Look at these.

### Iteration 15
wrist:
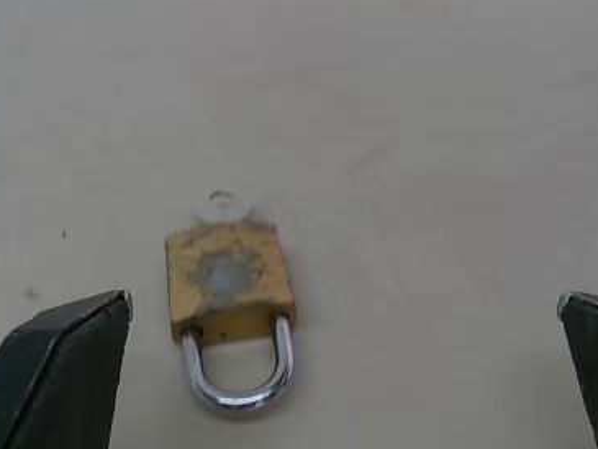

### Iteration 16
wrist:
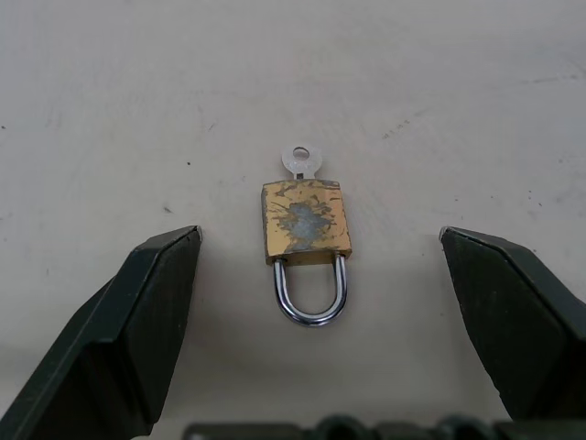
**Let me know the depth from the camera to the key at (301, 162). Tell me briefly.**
Roughly 0.112m.

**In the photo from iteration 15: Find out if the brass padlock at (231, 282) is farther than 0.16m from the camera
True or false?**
False

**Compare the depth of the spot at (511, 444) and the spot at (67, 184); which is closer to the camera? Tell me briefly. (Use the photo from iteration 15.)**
I'd say the spot at (511, 444).

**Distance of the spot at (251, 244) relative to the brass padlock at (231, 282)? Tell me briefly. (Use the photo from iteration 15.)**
The distance is about 0.010m.

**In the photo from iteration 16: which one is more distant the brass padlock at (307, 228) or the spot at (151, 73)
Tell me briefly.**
The more distant is the spot at (151, 73).

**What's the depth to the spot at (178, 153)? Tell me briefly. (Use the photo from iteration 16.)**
Depth: 0.114m.

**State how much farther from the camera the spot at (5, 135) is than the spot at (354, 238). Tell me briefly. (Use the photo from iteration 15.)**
Around 0.027m deeper.

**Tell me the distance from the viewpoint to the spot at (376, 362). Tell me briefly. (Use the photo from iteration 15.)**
Around 0.113m.

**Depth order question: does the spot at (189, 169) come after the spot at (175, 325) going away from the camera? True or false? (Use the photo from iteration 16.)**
True

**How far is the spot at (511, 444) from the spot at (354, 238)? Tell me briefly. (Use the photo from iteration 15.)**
Around 0.054m, point to point.

